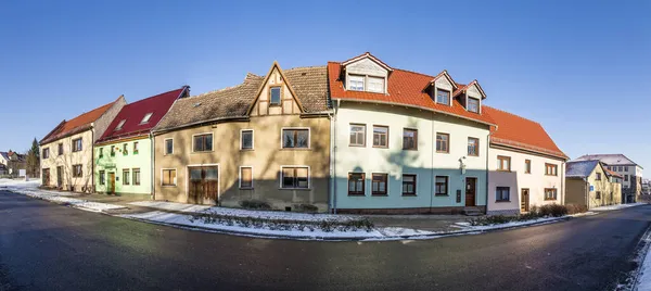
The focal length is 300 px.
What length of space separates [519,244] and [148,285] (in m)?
12.1

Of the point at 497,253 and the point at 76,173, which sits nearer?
the point at 497,253

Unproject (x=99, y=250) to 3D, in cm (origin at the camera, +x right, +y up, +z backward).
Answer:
(-659, -305, -870)

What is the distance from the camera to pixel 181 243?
998 cm

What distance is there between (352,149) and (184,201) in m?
13.2

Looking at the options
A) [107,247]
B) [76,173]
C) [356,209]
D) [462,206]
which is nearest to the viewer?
[107,247]

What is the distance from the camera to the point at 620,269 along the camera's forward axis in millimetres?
8414

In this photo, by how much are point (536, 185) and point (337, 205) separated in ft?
71.1

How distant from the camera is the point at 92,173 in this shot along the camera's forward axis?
3109 cm

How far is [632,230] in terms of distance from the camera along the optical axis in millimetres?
16531

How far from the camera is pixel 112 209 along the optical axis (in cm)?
1808

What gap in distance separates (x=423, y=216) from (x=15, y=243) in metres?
18.4

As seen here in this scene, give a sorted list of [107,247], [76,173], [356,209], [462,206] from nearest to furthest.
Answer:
1. [107,247]
2. [356,209]
3. [462,206]
4. [76,173]

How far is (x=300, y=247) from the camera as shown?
10133 millimetres

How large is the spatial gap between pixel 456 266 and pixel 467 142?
15.9m

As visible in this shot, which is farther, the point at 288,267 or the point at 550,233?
the point at 550,233

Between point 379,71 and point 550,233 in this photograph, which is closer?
point 550,233

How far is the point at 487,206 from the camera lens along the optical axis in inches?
896

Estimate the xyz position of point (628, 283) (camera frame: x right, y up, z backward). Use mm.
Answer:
(7270, -3316, -7164)

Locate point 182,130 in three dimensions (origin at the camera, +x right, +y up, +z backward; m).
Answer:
(-10.85, 1.11, -22.72)

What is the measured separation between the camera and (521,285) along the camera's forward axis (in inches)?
266

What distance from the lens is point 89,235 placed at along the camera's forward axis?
35.6 ft

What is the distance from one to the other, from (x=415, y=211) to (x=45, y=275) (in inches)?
688
